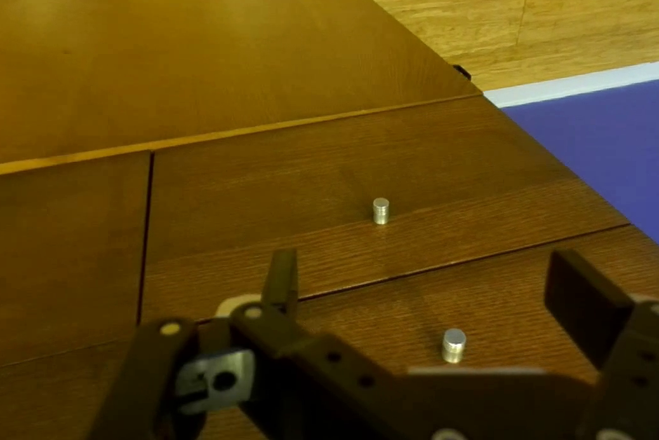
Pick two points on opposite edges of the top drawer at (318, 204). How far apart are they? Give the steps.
Real size ≈ 34.5 cm
Edges: (148, 240), (552, 156)
Size in pixels = √((552 - 148)² + (240 - 156)²) = 413 px
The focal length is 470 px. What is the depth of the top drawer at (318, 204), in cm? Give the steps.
Depth = focal length × real size / size in pixels = 470 × 34.5 / 413 = 39.3 cm
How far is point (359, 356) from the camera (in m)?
0.093
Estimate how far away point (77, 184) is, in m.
0.406
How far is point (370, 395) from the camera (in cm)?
8.2
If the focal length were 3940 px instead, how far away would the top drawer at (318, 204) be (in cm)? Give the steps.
Depth = focal length × real size / size in pixels = 3940 × 34.5 / 413 = 329.1 cm
